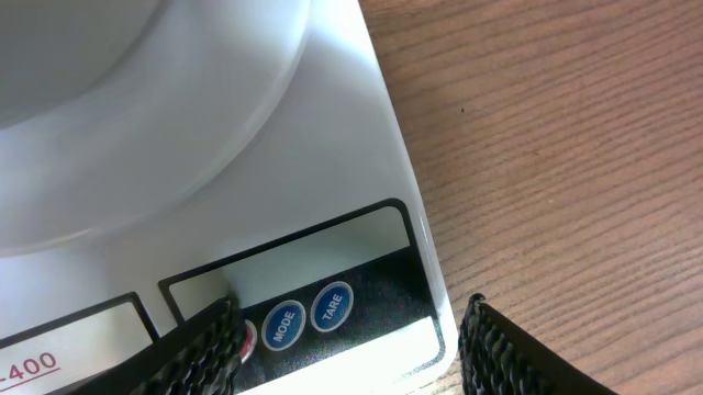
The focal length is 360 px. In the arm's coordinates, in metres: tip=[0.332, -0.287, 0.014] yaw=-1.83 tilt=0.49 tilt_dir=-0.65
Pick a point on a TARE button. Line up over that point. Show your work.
TARE button: at (333, 303)
Spot straight below the gripper: (346, 316)
Gap right in the picture ~ -0.003 m
Gap up in the picture ~ 0.004 m
Picture right, in the arm's axes = (cos(yaw), sin(yaw)) = (cos(-1.83), sin(-1.83)) = (-0.256, -0.967)
Picture up, in the arm's axes = (-sin(yaw), cos(yaw)) = (0.967, -0.256)
Move = gap right * picture right + gap up * picture up = -0.003 * (-0.256, -0.967) + 0.004 * (0.967, -0.256) = (0.005, 0.002) m
Target = tip + move = (0.332, -0.287) + (0.005, 0.002) = (0.337, -0.285) m
Distance to move = sqrt(0.005**2 + 0.002**2) = 0.005 m
Lined up to begin with (within 0.02 m)? 0.005 < 0.02, so yes
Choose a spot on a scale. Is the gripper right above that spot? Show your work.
Scale: at (235, 187)
Spot straight below the gripper: (346, 316)
Gap right in the picture ~ -0.029 m
Gap up in the picture ~ 0.037 m
Picture right, in the arm's axes = (cos(yaw), sin(yaw)) = (cos(-1.83), sin(-1.83)) = (-0.256, -0.967)
Picture up, in the arm's axes = (-sin(yaw), cos(yaw)) = (0.967, -0.256)
Move = gap right * picture right + gap up * picture up = -0.029 * (-0.256, -0.967) + 0.037 * (0.967, -0.256) = (0.043, 0.019) m
Target = tip + move = (0.332, -0.287) + (0.043, 0.019) = (0.375, -0.268) m
Distance to move = sqrt(0.043**2 + 0.019**2) = 0.047 m
Lined up (within 0.02 m)? 0.047 >= 0.02, so no
